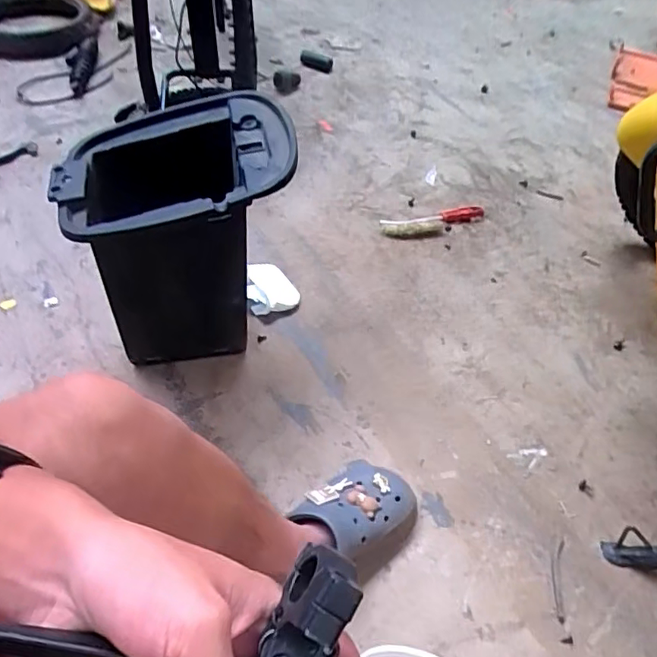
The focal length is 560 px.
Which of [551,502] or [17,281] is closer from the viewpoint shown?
[551,502]

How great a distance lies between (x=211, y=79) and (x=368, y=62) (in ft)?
1.47

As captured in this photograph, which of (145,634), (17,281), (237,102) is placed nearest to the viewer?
(145,634)

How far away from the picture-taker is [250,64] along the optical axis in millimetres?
1060

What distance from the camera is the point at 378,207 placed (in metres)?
1.15

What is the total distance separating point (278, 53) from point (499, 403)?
109.4 centimetres

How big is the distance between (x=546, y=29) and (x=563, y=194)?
1072 millimetres

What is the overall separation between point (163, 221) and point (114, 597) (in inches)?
19.61

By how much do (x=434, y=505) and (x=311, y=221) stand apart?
59.1 centimetres

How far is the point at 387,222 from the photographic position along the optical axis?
110.6cm

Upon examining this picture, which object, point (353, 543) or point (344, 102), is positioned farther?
point (344, 102)

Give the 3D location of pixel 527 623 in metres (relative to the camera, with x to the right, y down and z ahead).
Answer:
(0.242, 0.359, 0.678)

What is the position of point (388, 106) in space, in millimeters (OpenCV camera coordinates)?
(144, -537, 1352)

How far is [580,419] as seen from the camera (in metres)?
0.87

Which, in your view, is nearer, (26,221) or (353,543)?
(353,543)

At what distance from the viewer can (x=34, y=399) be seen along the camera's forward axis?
0.34 m

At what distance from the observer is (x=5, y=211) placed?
1075mm

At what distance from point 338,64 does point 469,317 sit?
792 mm

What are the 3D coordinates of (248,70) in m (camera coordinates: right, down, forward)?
(-0.156, -0.502, 1.086)

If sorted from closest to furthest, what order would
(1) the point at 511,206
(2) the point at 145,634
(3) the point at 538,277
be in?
(2) the point at 145,634
(3) the point at 538,277
(1) the point at 511,206

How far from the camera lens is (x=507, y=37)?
1.60 meters

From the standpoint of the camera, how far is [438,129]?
1.31 meters

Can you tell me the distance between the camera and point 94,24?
1.50m
